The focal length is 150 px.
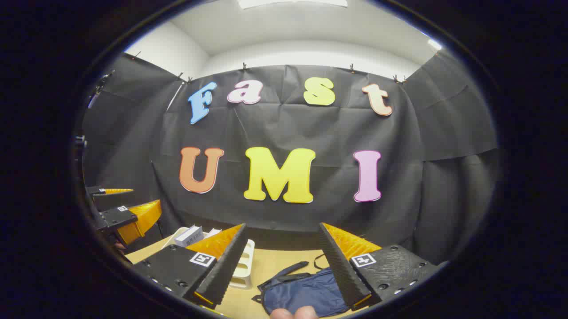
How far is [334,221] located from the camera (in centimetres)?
69.1

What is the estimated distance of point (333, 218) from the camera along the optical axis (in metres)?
0.691

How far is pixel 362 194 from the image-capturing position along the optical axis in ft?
2.194

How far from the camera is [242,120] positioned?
0.767 meters

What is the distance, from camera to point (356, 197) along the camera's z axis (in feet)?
2.209

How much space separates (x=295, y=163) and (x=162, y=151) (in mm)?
959

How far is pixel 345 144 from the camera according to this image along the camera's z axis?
0.710 metres

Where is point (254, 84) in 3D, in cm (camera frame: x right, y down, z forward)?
(-16.8, -64.7, 77.3)

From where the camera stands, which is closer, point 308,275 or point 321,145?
point 308,275

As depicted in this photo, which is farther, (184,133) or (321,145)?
(184,133)

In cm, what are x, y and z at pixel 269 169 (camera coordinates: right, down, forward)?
(-5.5, -2.0, 74.0)

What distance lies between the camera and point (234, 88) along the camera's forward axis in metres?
0.798

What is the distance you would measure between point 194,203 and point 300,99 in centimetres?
95.5

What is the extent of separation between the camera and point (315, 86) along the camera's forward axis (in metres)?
0.748

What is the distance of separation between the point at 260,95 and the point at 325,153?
55.5cm

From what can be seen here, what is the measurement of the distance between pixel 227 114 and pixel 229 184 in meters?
0.475

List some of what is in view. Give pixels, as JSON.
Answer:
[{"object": "navy schoolbag", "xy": [304, 297]}]
